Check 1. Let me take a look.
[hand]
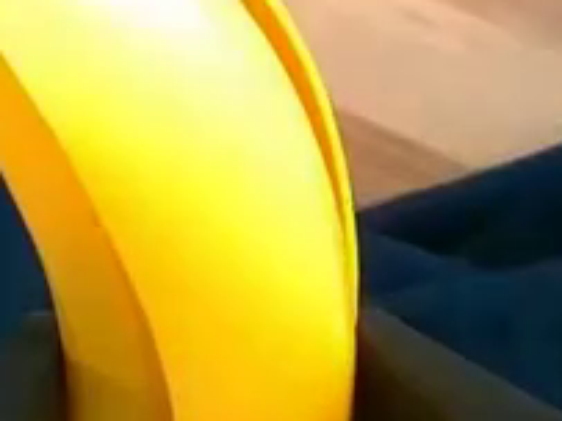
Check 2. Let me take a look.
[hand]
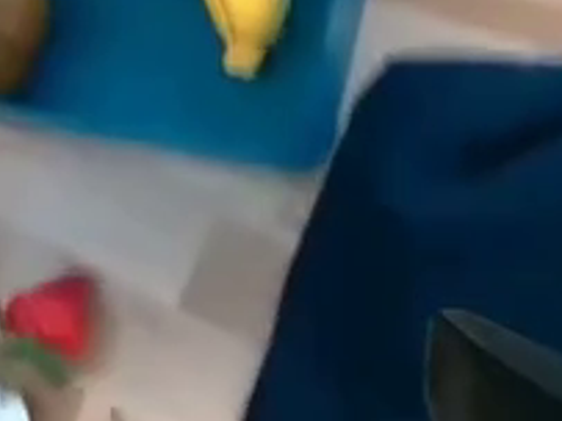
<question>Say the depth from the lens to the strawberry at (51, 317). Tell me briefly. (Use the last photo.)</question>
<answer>About 321 mm.</answer>
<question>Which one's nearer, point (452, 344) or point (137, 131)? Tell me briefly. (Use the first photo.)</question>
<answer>The closer one is point (137, 131).</answer>
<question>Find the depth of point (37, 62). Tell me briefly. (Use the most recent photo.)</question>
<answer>The camera is 372 mm from point (37, 62).</answer>
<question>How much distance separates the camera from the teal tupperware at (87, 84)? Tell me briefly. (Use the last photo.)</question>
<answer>The teal tupperware at (87, 84) sits about 365 mm away.</answer>
